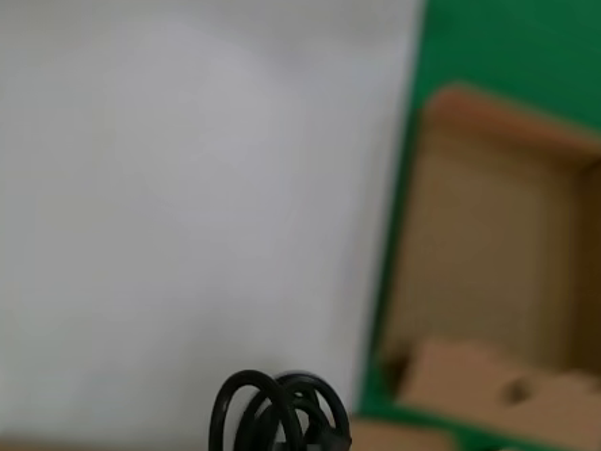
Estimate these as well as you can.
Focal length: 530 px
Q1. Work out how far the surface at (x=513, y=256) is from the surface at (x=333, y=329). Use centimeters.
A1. Best guess: 19.6 cm.

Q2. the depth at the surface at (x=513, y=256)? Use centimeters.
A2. Depth: 50.0 cm.

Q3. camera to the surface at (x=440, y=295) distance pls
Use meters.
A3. Somewhere near 0.459 m.

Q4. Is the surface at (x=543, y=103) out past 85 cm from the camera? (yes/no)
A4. no

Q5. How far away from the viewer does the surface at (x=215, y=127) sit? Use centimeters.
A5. I'd say 44.4 cm.

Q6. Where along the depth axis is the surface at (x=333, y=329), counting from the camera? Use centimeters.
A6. It's about 41.8 cm away.

